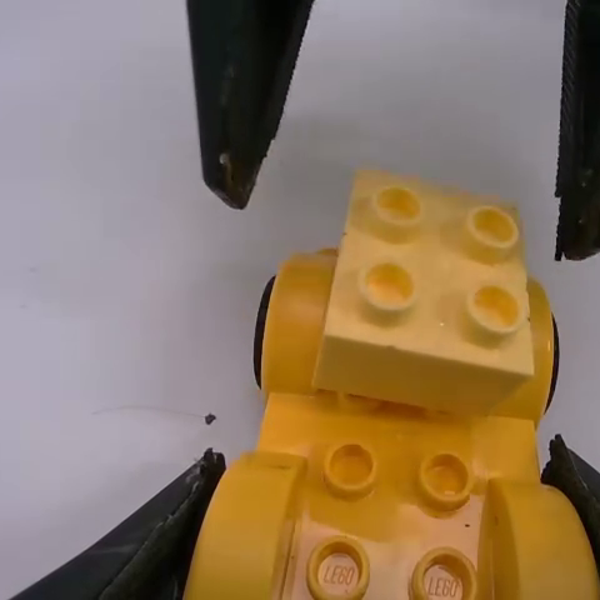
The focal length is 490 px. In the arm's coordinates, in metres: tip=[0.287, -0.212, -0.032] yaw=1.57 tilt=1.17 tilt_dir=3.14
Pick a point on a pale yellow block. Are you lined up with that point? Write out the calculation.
Pale yellow block: at (423, 300)
Going straight down, the gripper lands at: (373, 481)
Gap right in the picture ≈ 0.008 m
Gap up in the picture ≈ 0.016 m
Picture right, in the arm's axes = (cos(yaw), sin(yaw)) = (cos(1.57), sin(1.57)) = (0.001, 1.000)
Picture up, in the arm's axes = (-sin(yaw), cos(yaw)) = (-1.000, 0.001)
Move = gap right * picture right + gap up * picture up = 0.008 * (0.001, 1.000) + 0.016 * (-1.000, 0.001) = (-0.016, 0.008) m
Target = tip + move = (0.287, -0.212) + (-0.016, 0.008) = (0.271, -0.204) m
Length of the move = sqrt((-0.016)^2 + 0.008^2) = 0.018 m
Lined up (within 0.02 m)? 0.018 < 0.02, so yes
